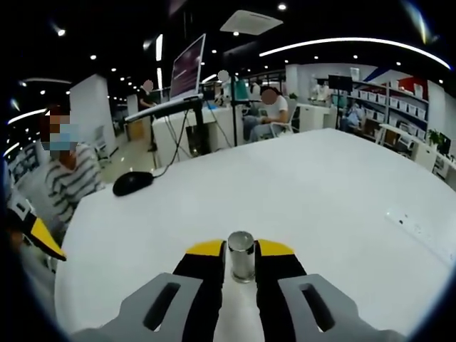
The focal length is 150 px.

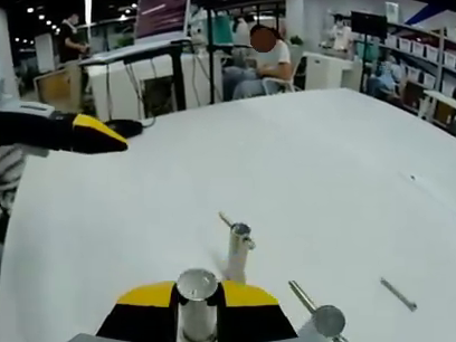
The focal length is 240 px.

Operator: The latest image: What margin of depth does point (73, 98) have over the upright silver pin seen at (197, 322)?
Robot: 278.0 cm
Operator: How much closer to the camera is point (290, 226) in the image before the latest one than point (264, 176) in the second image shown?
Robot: 13.4 cm
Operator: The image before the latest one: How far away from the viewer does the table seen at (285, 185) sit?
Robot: 27.3 cm
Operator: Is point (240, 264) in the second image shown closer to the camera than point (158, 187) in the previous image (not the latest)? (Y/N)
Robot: Y
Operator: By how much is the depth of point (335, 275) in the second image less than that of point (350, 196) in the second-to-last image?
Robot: 3.5 cm
